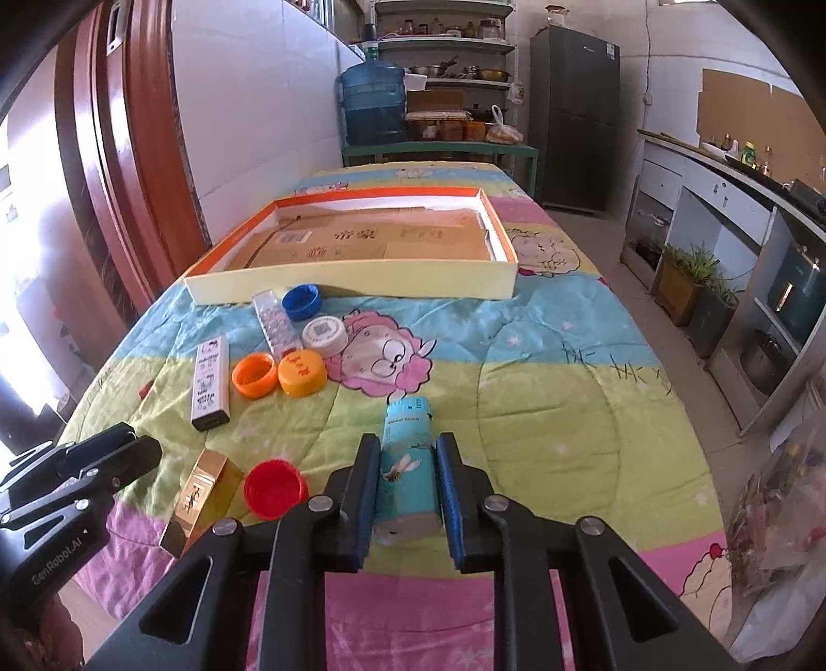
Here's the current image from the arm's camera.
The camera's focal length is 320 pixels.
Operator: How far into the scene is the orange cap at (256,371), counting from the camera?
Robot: 189 mm.
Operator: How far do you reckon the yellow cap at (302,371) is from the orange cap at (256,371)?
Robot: 39 mm.
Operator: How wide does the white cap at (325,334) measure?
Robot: 29 mm.
